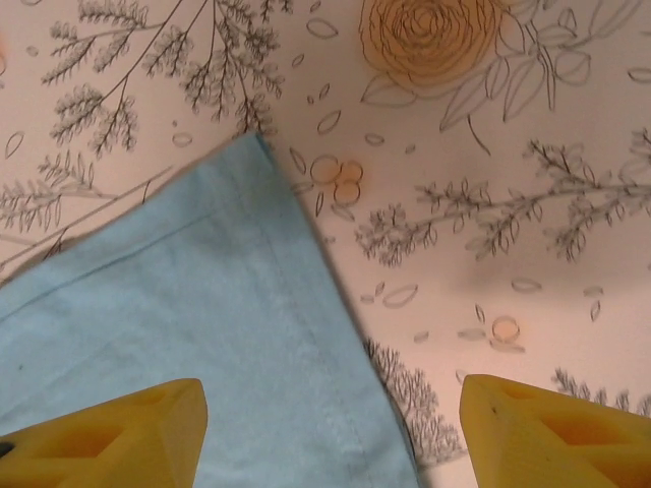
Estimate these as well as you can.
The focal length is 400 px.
Lining the jaws up with the light blue t-shirt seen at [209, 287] requires a translation of 41 mm to the left and 1 mm up.
The approach depth from the fingertips to the light blue t-shirt is about 47 mm.
